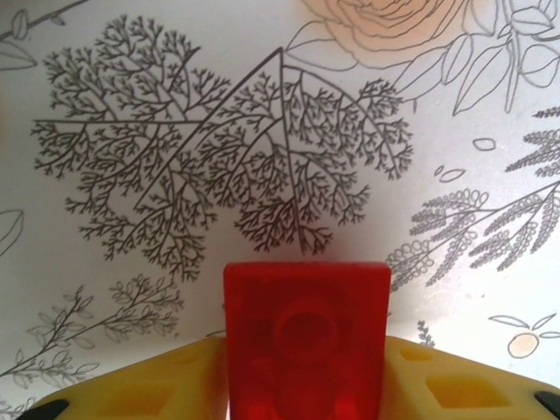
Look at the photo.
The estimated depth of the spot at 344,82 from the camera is 8.7 centimeters.
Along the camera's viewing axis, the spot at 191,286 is 10.0 centimeters out.
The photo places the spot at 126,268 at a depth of 9.8 centimeters.
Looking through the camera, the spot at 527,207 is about 9.5 centimeters away.
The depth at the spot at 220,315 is 10.2 centimeters.
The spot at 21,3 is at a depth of 8.3 centimeters.
